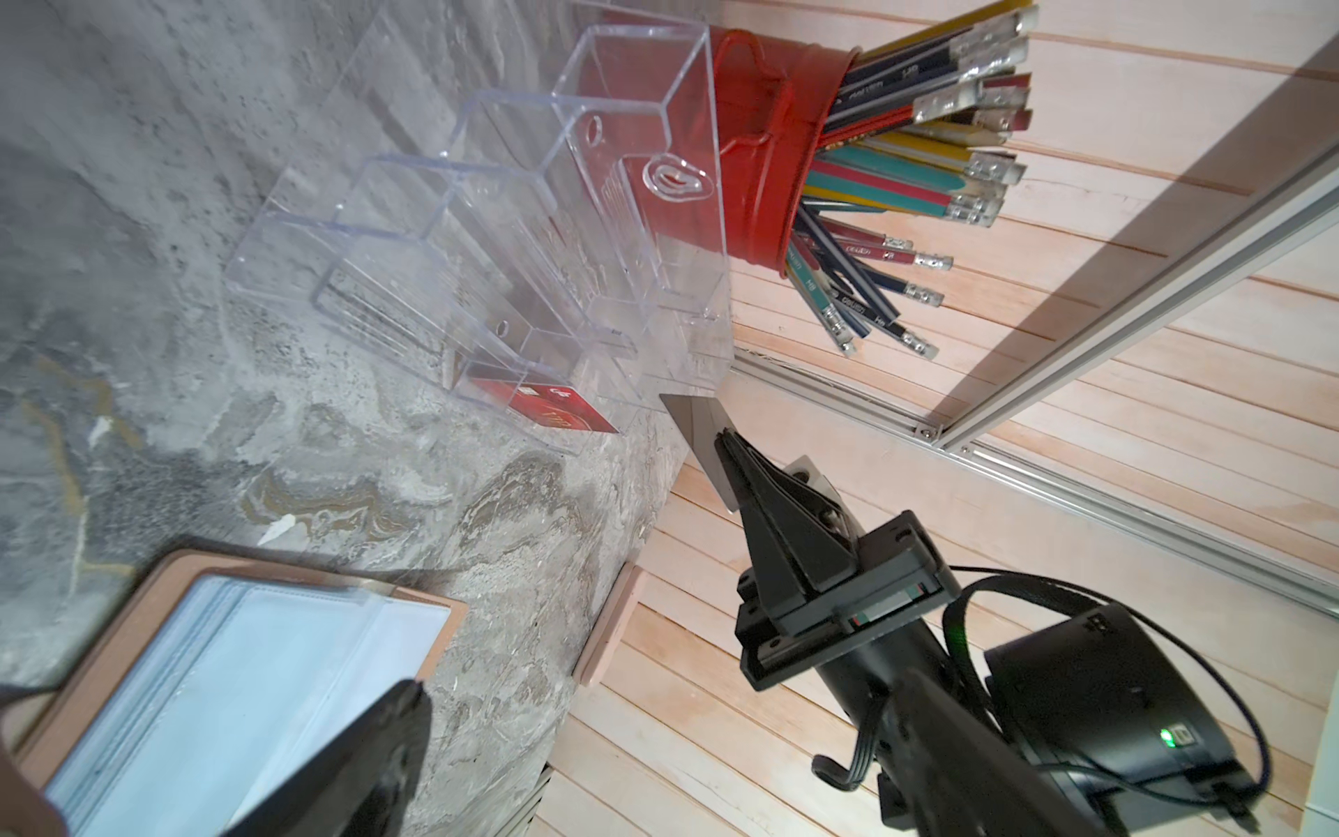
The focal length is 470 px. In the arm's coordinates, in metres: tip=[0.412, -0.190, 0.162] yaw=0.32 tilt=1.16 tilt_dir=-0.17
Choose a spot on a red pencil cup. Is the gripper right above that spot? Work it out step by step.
Red pencil cup: pixel (778, 79)
Going straight down, the gripper lands at: (186, 432)
Error right in the picture ≈ 0.205 m
Error up in the picture ≈ 0.039 m
Picture right, in the arm's axes = (cos(yaw), sin(yaw)) = (cos(0.32), sin(0.32)) = (0.949, 0.315)
Picture up, in the arm's axes = (-sin(yaw), cos(yaw)) = (-0.315, 0.949)
Move = error right × picture right + error up × picture up = 0.205 × (0.949, 0.315) + 0.039 × (-0.315, 0.949) = (0.182, 0.102) m
Target = tip + move = (0.412, -0.190) + (0.182, 0.102) = (0.594, -0.088) m
Length of the move = √(0.182² + 0.102²) = 0.209 m
Lined up (within 0.02 m)? 0.209 ≥ 0.02, so no
